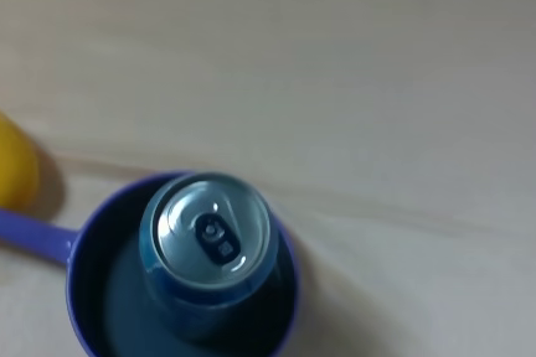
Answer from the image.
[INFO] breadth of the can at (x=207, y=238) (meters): 0.065
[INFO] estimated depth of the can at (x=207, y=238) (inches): 13.3
